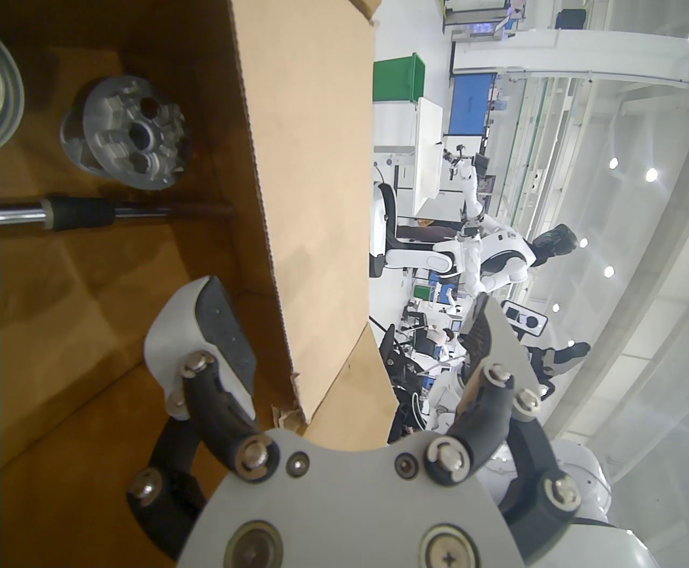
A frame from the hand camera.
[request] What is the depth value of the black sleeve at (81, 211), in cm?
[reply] I'd estimate 14.2cm.
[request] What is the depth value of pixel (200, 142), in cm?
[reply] I'd estimate 22.1cm.
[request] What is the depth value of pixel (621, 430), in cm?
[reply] I'd estimate 462.2cm.
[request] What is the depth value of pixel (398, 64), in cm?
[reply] I'd estimate 145.2cm.
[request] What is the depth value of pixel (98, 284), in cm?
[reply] I'd estimate 17.1cm.
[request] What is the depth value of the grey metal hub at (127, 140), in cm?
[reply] I'd estimate 12.8cm.
